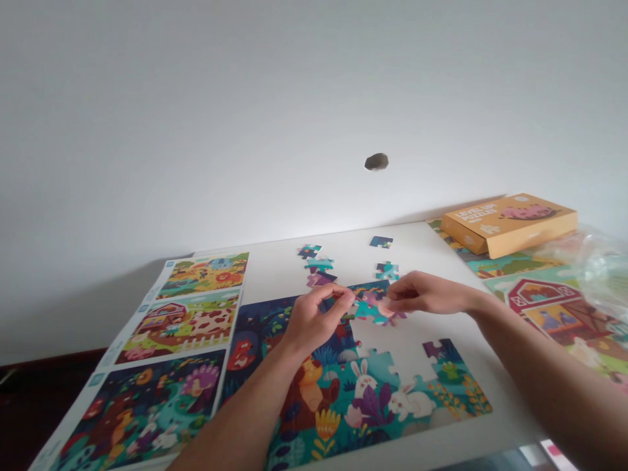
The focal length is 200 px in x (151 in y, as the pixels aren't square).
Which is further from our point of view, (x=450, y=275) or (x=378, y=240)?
(x=378, y=240)

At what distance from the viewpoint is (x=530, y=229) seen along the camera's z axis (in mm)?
318

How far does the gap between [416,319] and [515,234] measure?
0.921 ft

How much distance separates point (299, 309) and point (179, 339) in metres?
0.22

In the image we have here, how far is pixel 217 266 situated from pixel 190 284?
61 mm

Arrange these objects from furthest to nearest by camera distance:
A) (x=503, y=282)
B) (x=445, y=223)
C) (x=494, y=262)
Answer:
1. (x=445, y=223)
2. (x=494, y=262)
3. (x=503, y=282)

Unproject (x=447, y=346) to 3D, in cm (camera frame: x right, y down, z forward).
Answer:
(18.5, 20.4, 25.8)

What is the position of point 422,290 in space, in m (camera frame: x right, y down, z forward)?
(0.141, 0.095, 0.247)

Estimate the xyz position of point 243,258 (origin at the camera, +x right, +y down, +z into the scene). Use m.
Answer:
(-0.149, 0.066, 0.485)

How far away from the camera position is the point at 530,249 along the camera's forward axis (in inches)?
13.28

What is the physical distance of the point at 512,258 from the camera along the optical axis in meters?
0.34

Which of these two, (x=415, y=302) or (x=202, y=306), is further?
(x=202, y=306)

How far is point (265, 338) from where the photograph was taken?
0.33 m

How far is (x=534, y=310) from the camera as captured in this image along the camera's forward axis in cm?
26.2

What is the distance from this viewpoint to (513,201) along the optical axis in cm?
38.2

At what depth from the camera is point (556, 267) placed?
305 millimetres

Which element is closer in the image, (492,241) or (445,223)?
(492,241)

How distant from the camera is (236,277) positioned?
0.44 metres

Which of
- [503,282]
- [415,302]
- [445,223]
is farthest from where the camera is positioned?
[445,223]

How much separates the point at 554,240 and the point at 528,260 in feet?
0.29

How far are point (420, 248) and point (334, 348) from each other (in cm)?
29.0

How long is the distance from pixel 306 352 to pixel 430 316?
0.19m

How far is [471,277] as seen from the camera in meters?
0.33
